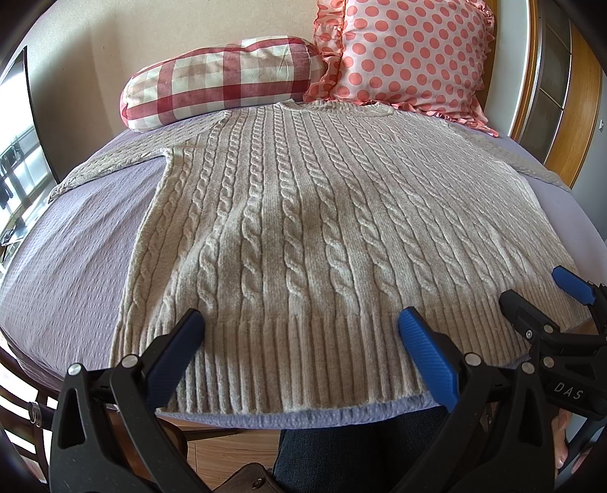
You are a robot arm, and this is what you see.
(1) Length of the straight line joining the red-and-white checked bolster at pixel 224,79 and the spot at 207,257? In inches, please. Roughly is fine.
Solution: It comes to 15 inches.
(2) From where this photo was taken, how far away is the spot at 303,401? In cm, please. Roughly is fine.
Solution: That's 9 centimetres.
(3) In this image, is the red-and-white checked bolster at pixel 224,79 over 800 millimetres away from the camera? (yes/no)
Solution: No
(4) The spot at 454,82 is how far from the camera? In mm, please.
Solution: Around 367 millimetres.
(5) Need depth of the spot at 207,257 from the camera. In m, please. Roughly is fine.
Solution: Estimated at 0.13 metres.
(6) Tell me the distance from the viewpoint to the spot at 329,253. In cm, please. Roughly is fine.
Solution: About 14 centimetres from the camera.
